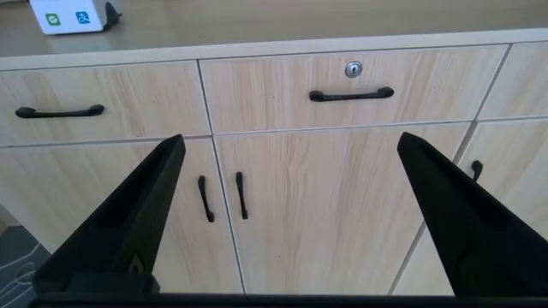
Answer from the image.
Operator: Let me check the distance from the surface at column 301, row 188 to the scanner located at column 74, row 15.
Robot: 0.453 metres
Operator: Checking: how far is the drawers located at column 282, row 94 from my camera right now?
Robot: 0.382 metres
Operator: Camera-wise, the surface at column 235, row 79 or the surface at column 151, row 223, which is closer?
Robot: The surface at column 151, row 223
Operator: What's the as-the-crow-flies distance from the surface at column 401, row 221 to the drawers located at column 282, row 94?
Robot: 0.395 metres
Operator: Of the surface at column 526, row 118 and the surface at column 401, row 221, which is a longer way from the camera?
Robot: The surface at column 401, row 221
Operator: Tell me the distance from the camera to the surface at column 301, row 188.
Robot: 0.515 metres
